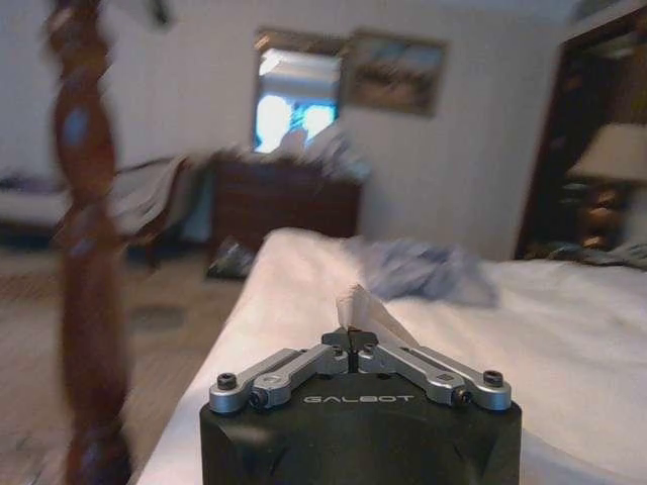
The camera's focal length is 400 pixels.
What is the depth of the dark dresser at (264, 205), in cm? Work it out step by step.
Real span ≈ 112.8 cm
Opposite edges: (213, 205), (359, 206)
Span in pixels = √((359 - 213)² + (206 - 205)²) = 146 px
Depth = focal length · real span / span in pixels = 400 · 112.8 / 146 = 309.0 cm
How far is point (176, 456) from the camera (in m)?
0.46
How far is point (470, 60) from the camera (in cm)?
339.0
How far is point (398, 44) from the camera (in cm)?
333.0
